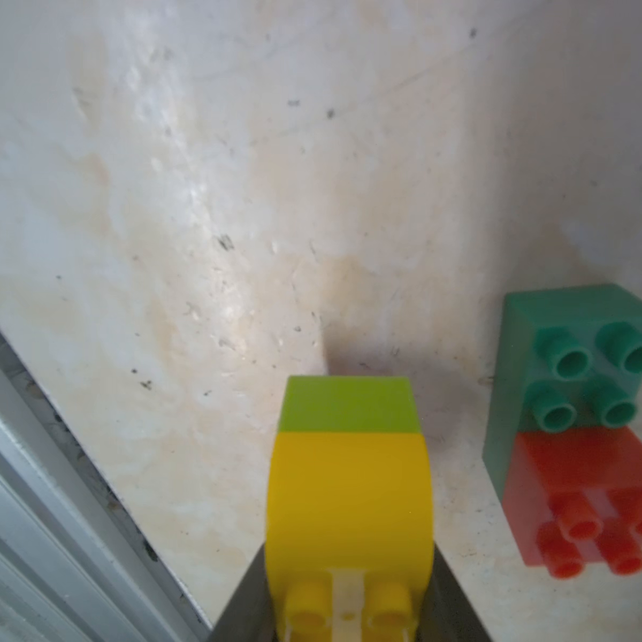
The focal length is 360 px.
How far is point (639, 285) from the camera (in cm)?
10.0
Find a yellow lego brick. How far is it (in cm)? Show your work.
Pixel: (348, 549)
Edges: (266, 536), (432, 536)
Apparent size = 432 − 266 = 166 px
True size ≈ 3.3 cm
Distance from the camera = focal length × true size / apparent size = 360 × 3.3 / 166 = 7.2 cm
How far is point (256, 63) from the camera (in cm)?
7.6
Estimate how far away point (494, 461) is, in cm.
12.2
